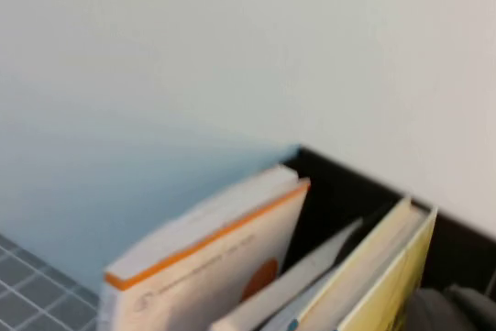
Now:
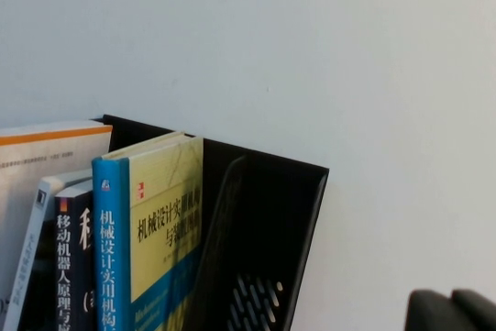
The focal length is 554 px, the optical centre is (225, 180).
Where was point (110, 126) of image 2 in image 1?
[306, 183]
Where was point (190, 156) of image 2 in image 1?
[416, 256]
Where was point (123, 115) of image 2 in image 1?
[327, 152]
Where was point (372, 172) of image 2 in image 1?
out of view
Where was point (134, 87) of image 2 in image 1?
[346, 121]
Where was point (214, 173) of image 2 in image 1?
[441, 263]
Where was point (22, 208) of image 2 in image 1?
[186, 324]
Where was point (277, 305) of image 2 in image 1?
out of view
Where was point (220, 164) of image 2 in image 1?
[453, 254]
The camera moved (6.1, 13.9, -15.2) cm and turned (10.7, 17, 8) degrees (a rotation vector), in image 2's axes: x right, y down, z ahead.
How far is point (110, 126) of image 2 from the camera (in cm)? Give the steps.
Same point in image 1: (306, 183)
Lens distortion: small
Corrected for the turn = (306, 183) rotated by (-10.7, -17, -8) degrees = (147, 288)
Shift in y = 288 - 126 = 162 px
Pixels from centre = 288 - 180 = 108 px
Depth = (focal length * move down - pixels from centre * move ahead) / shift = (554 * 13.9 - 108 * (-15.2)) / 162 = (7700.6 - (-1641.6)) / 162 = 9342.2 / 162 = 57.7 cm
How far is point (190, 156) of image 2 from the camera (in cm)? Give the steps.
Same point in image 1: (416, 256)
Lens distortion: small
Corrected for the turn = (416, 256) rotated by (-10.7, -17, -8) degrees = (264, 342)
Shift in y = 342 - 156 = 186 px
Pixels from centre = 342 - 180 = 162 px
Depth = (focal length * move down - pixels from centre * move ahead) / shift = (554 * 13.9 - 162 * (-15.2)) / 186 = (7700.6 - (-2462.4)) / 186 = 10163 / 186 = 54.6 cm
